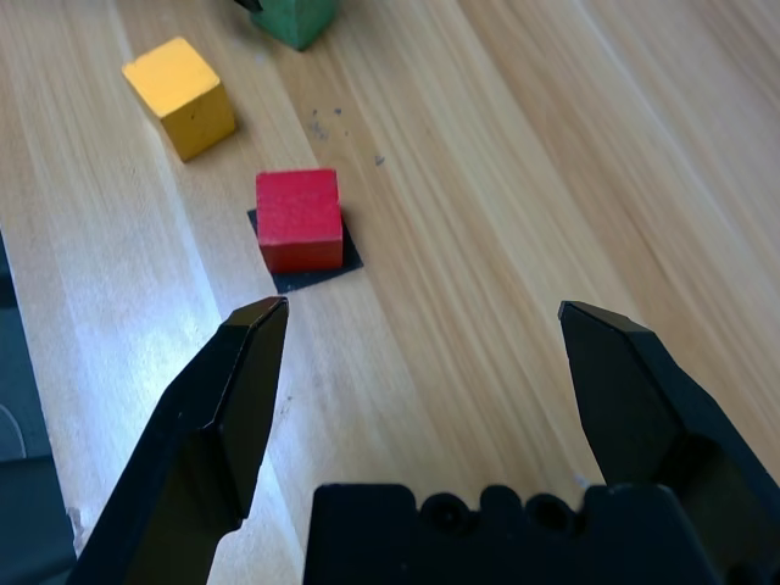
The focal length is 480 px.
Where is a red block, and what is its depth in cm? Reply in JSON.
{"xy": [297, 219], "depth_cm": 22.9}
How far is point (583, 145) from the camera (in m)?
0.308
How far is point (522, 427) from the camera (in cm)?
24.8
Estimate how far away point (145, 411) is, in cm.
23.2
